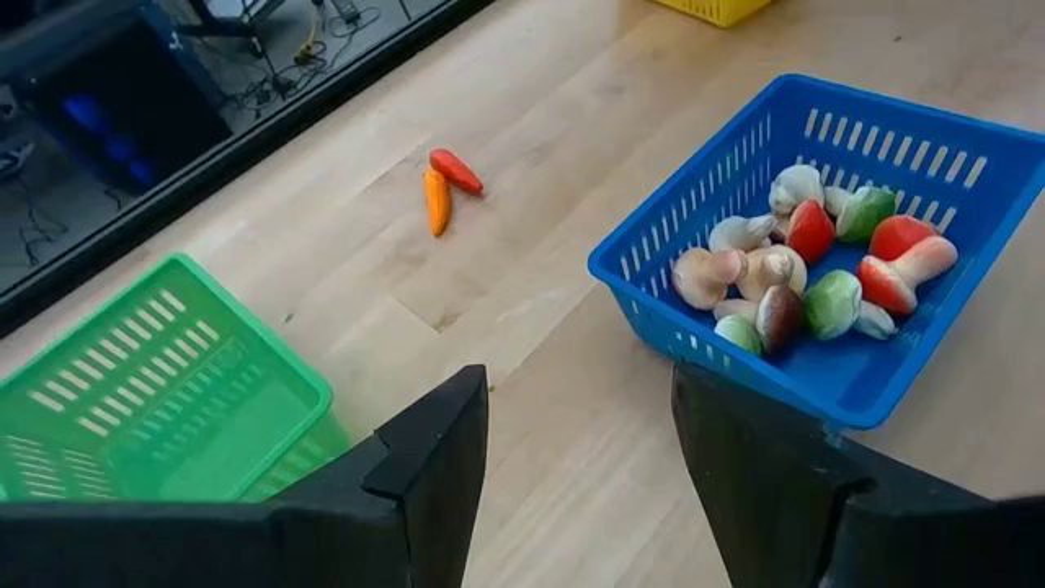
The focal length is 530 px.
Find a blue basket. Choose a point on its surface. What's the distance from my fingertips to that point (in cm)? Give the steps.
Where the fingertips would meet: pixel (575, 391), depth ≈ 11.0 cm
Blue basket: pixel (655, 280), depth ≈ 24.6 cm
Ahead = object depth − fingertip depth = 24.6 − 11.0 = 13.6 cm
Right of the fingertips ≈ 5.0 cm
Down from the fingertips ≈ -2.8 cm
Distance = √(ahead² + right² + down²) = √(13.6² + 5.0² + (-2.8)²) = 14.8 cm
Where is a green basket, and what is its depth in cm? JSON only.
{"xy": [155, 392], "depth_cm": 28.5}
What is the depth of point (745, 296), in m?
0.239
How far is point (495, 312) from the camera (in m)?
0.278
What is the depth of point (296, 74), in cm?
249.6
